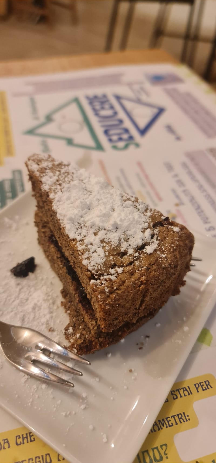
Of point 149,356 and point 42,233, which one is farther from the camera?
Answer: point 42,233
Is the separation between the slice of cake at 106,246 and the camera under 30 centimetres?
Answer: yes
Report the depth value at point 99,213. In centimetres, please. Round it. Write numbers in words.
Answer: nineteen centimetres
If you measured straight from point 149,356 to the slice of cake at 106,246 with a ruler, what would you get? In centimetres, please. Round it. Write numbers in words.
Answer: six centimetres
For this image, is point 213,383 less than 24 centimetres away from the camera?
Answer: yes
Length of the straight line joining point 213,383 and point 42,233? In centimetres, please. Round it. Write numbers in words.
Answer: thirteen centimetres
